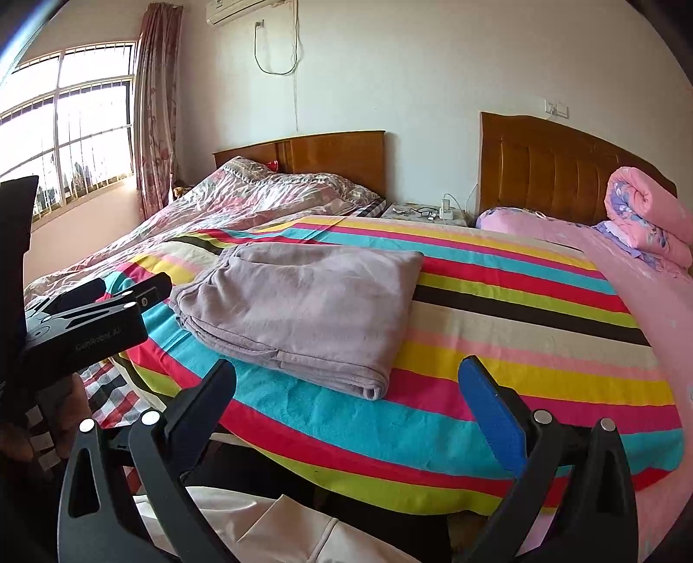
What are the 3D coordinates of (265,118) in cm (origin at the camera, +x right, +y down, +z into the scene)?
(-65.3, -130.3, 171.2)

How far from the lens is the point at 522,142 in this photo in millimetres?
1139

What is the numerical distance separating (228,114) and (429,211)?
1828 millimetres

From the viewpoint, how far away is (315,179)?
1.603m

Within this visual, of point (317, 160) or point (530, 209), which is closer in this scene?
point (530, 209)

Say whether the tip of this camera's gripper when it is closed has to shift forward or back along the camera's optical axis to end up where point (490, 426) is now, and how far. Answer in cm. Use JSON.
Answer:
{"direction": "back", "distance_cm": 4.8}

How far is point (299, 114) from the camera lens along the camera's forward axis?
1627 millimetres

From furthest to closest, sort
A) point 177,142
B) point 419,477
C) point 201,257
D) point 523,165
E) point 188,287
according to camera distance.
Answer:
1. point 177,142
2. point 523,165
3. point 201,257
4. point 188,287
5. point 419,477

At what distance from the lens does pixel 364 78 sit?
1.360m

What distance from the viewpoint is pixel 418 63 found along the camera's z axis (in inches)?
47.13

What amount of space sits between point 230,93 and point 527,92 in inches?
88.00

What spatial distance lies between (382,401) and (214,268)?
315 millimetres

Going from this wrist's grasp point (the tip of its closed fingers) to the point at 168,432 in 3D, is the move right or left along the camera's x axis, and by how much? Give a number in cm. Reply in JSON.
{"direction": "left", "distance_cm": 5.6}

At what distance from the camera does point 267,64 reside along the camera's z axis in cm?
145.0

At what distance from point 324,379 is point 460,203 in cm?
166.6

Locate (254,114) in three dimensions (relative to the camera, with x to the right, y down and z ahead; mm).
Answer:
(-759, -1373, 1711)

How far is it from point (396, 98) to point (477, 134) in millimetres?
561

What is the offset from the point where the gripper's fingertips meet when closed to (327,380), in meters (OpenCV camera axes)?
(-0.022, 0.054, 0.119)

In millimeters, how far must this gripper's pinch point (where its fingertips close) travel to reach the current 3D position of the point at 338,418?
130

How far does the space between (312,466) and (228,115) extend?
246.3cm

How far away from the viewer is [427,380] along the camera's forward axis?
25.6 centimetres

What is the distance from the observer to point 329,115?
5.154 ft

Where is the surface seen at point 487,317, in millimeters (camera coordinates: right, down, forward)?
(191, 43, 332)

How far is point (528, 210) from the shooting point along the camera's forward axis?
1.236 metres

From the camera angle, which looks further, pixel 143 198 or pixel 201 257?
pixel 143 198

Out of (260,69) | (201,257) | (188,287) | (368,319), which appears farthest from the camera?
(260,69)

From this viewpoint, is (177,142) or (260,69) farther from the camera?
(177,142)
